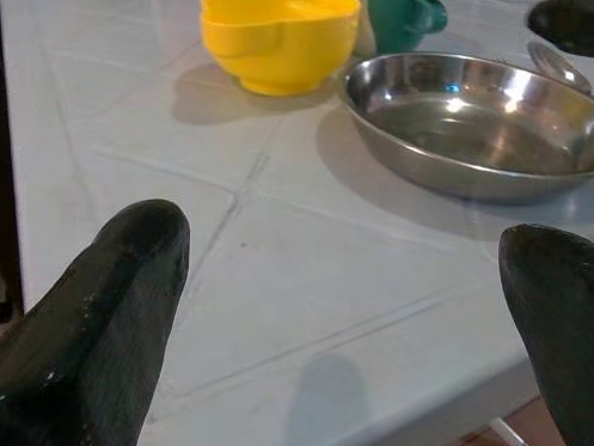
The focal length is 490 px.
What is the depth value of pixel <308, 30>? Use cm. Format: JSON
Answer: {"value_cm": 29.7}
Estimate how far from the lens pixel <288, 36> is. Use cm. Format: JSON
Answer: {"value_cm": 29.6}
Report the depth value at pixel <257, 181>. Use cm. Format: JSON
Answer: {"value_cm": 25.8}
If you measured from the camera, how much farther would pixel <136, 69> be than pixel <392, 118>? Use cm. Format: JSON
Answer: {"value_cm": 5.9}
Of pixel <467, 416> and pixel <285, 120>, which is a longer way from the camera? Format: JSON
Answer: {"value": "pixel <285, 120>"}
